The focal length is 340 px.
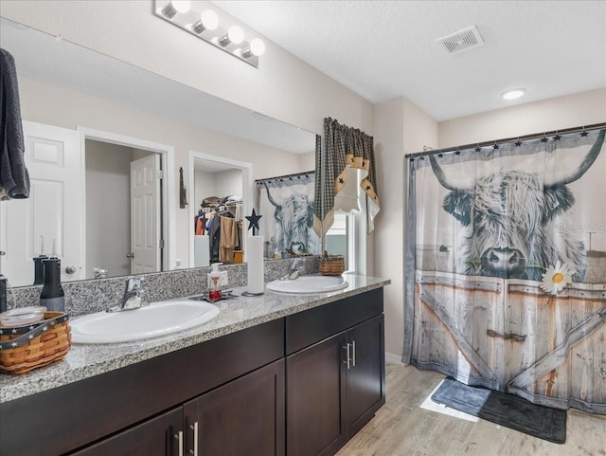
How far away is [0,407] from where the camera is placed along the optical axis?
0.72 m

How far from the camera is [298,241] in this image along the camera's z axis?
237cm

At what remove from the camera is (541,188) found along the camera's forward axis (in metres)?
2.33

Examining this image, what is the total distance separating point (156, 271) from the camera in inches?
60.6

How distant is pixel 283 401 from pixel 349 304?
62cm

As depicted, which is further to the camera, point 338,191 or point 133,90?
point 338,191

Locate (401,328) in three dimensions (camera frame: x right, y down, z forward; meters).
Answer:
(0.86, 0.87, 2.93)

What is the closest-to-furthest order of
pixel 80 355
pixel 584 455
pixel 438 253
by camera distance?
pixel 80 355
pixel 584 455
pixel 438 253

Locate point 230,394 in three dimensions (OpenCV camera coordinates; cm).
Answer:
(-25, 59, 119)

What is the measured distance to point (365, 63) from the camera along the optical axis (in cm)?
239

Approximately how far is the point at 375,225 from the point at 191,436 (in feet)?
7.62

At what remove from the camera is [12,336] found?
756 mm

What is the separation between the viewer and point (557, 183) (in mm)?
2275

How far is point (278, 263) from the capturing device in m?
2.19

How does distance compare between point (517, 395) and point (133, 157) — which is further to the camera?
point (517, 395)

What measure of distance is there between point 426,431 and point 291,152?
6.30 ft

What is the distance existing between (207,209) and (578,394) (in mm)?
2601

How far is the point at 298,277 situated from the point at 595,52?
8.03 feet

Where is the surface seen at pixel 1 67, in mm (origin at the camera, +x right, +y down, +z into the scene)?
(-924, -490, 1035)

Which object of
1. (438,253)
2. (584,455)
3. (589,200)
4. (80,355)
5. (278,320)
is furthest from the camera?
(438,253)

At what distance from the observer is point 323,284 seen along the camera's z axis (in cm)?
212

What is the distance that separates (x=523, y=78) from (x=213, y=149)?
2.42m

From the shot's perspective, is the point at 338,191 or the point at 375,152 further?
the point at 375,152
